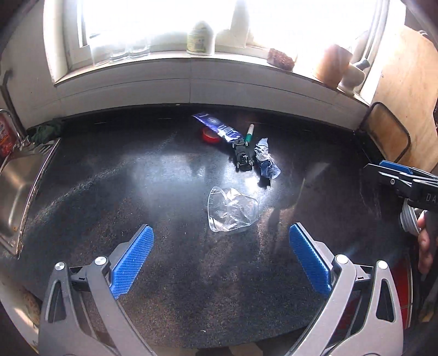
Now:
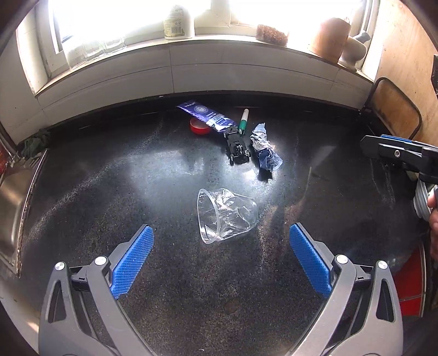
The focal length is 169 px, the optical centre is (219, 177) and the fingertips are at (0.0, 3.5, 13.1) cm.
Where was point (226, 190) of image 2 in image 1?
[234, 189]
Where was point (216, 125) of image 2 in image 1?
[225, 136]
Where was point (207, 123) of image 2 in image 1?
[219, 134]
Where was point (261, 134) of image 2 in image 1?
[264, 147]
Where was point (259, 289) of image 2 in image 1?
[256, 275]
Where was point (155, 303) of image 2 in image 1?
[164, 284]
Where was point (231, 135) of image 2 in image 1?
[239, 146]
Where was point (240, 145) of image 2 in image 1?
[245, 155]
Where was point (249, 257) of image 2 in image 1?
[248, 248]
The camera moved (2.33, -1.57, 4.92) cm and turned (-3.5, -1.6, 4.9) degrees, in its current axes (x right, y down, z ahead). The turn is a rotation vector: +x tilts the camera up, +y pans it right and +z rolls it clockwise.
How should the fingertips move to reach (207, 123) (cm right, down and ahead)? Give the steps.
In image 1: (219, 134)
Lens distortion: too large to triangulate
Depth ≈ 32.5 cm
Right of the camera ≈ -2.4 cm
Down from the camera ≈ -10.8 cm
Offset = (right, down, depth) - fingertips = (-2.4, -10.8, 32.5) - (0.0, 3.5, 13.1) = (-2.4, -14.3, 19.4) cm
Between the fingers? no
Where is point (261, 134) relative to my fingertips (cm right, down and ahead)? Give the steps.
In image 1: (264, 147)
Lens distortion: small
Without the rotation = (264, 147) rotated by (3.5, 1.6, -4.9) degrees = (266, 132)
Parallax in x = 266 - 261 = 5 px, too small to triangulate
Depth ≈ 32.1 cm
Right of the camera ≈ 8.4 cm
Down from the camera ≈ -8.7 cm
Offset = (right, down, depth) - fingertips = (8.4, -8.7, 32.1) - (0.0, 3.5, 13.1) = (8.4, -12.2, 19.0) cm
Between the fingers? no
